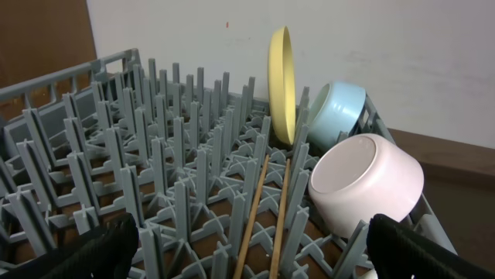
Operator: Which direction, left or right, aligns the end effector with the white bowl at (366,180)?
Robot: right
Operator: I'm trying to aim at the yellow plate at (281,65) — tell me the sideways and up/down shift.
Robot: right 40 mm, up 16 mm
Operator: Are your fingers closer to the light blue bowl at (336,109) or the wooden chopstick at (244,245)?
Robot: the wooden chopstick
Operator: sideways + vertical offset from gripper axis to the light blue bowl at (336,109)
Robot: right 122 mm, down 46 mm
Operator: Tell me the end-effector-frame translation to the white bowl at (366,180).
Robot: right 105 mm, down 59 mm, forward 114 mm
